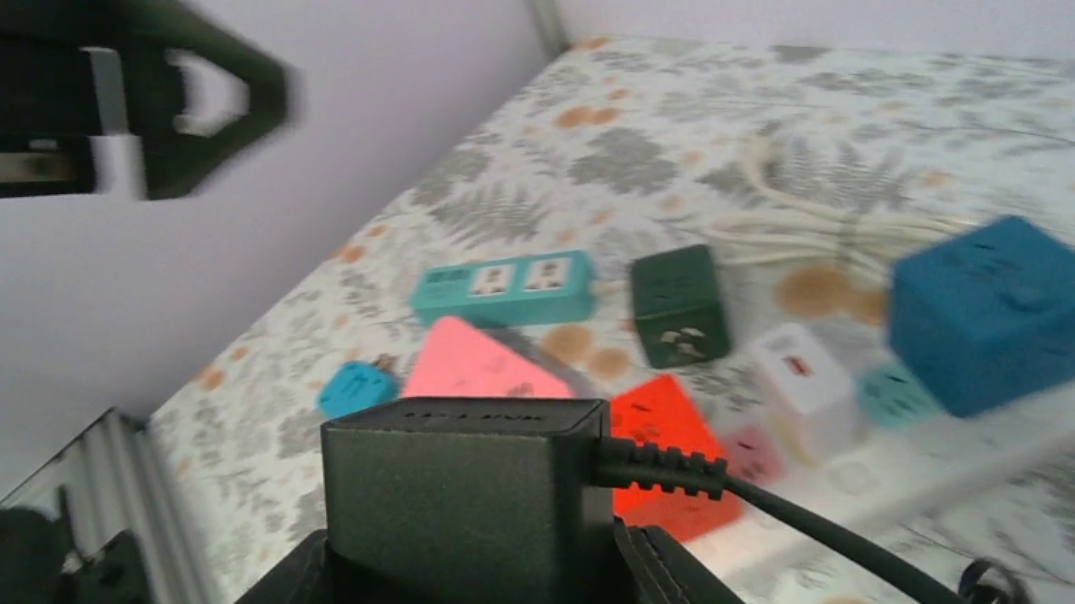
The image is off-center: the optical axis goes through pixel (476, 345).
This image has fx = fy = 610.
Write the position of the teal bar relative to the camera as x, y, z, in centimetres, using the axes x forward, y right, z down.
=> (49.5, 2.1, -4.7)
